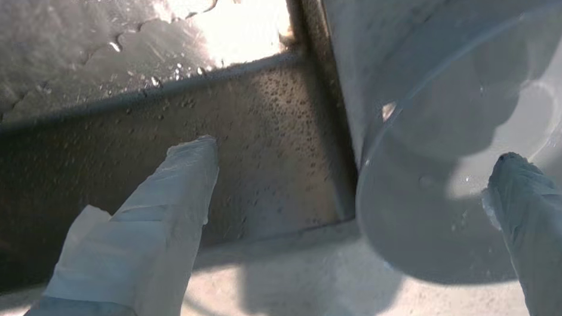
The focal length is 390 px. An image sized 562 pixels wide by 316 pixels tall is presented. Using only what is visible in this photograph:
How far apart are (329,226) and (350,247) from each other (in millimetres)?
18

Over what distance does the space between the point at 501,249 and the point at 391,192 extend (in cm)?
6.3

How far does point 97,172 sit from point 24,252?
0.079m

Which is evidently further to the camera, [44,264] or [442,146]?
[44,264]

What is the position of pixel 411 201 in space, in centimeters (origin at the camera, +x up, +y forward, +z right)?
(-1.9, 16.2, 5.7)

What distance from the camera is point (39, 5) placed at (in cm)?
37.6

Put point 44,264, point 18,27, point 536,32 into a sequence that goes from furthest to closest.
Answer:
point 18,27 → point 44,264 → point 536,32

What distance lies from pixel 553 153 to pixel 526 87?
36 mm

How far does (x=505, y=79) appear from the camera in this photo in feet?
0.500

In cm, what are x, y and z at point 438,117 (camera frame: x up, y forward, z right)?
(1.8, 16.3, 6.8)

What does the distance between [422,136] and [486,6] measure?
0.207 ft

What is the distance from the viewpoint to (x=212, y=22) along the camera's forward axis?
0.361 meters

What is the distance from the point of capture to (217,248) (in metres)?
0.239

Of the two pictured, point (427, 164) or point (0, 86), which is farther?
point (0, 86)

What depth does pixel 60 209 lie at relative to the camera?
316 mm

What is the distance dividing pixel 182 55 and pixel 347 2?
0.274 m

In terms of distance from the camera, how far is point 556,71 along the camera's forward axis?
0.492 ft

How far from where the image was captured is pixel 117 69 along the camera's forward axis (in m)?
0.391

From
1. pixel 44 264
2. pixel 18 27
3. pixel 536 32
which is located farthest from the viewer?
pixel 18 27

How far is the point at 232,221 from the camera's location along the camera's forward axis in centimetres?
25.3

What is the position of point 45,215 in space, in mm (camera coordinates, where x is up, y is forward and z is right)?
(-46, 318, -184)

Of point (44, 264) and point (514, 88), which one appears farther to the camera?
point (44, 264)

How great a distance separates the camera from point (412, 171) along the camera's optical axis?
16.6cm
